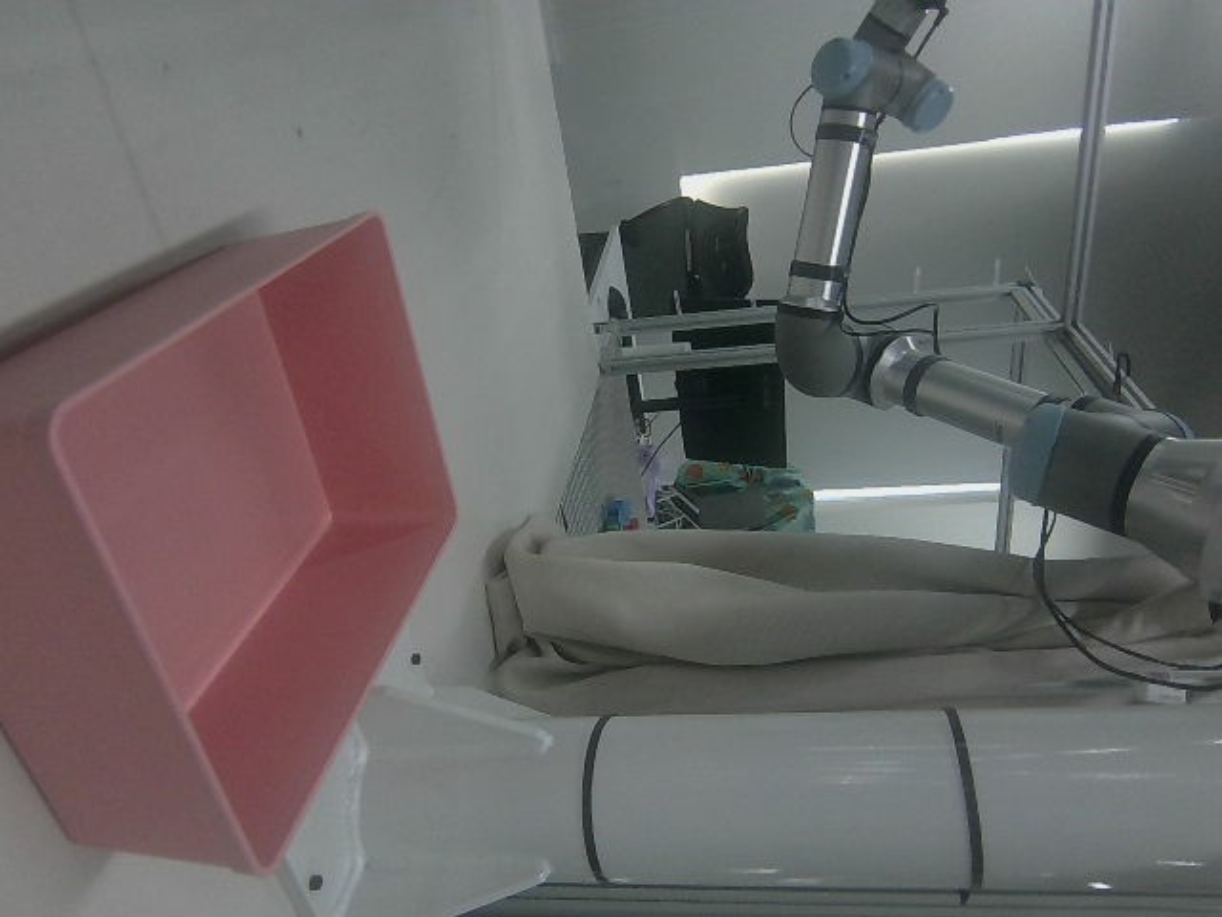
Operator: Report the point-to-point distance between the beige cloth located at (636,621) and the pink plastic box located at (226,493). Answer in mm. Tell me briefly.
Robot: Estimated: 540 mm.
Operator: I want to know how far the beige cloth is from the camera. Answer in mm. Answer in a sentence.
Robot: That's 994 mm.
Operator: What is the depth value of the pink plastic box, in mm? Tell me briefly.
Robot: Somewhere near 557 mm.
